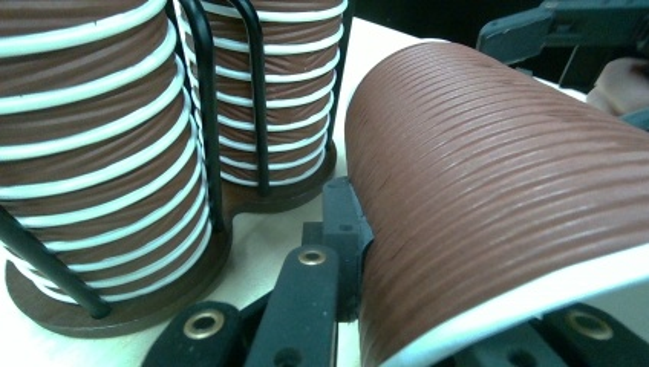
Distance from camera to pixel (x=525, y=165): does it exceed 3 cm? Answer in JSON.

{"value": true}

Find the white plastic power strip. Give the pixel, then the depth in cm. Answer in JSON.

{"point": null, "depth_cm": null}

